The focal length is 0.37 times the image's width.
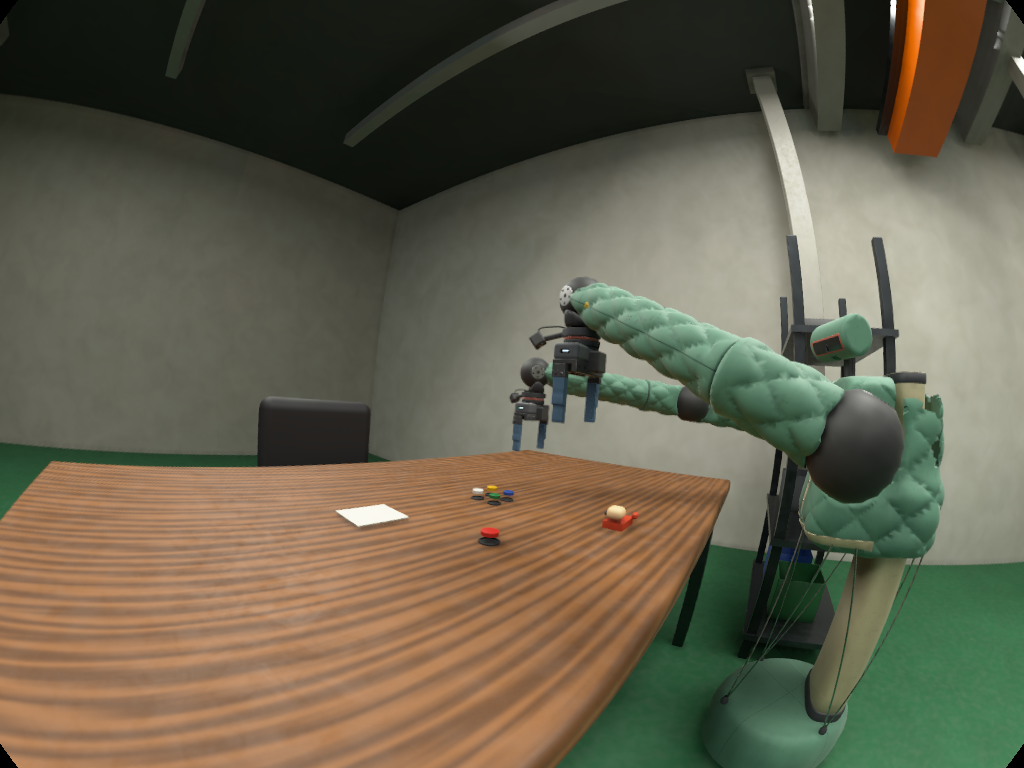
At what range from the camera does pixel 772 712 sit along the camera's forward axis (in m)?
0.643

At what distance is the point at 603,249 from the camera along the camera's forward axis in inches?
142.93

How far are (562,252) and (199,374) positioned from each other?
15.537 ft

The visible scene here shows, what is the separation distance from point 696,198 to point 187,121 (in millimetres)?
6190

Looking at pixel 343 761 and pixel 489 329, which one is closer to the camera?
pixel 343 761

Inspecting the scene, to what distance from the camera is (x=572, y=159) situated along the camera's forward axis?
12.881ft

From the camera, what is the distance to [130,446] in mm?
2863

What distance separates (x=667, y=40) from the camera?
2.065m

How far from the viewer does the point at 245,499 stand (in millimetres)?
675

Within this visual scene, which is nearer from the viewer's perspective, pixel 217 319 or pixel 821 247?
pixel 821 247

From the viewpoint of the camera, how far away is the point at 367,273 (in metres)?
5.667

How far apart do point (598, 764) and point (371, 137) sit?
572.8 cm

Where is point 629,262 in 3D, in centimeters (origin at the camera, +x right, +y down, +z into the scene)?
(115.3, -119.2, 345.0)

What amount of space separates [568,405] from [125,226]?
5.828m

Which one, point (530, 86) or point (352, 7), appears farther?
point (530, 86)

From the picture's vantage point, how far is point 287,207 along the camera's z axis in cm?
440.5

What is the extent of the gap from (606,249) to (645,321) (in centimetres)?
348.4

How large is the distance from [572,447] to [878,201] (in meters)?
3.894

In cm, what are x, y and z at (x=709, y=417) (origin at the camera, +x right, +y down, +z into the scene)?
(60.5, 10.3, 104.5)

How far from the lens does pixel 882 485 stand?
222 millimetres

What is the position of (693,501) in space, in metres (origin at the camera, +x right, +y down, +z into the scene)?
(0.585, 0.378, 1.079)

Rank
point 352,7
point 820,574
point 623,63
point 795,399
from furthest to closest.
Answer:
point 623,63
point 352,7
point 820,574
point 795,399

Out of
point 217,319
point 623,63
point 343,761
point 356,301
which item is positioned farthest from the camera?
point 356,301
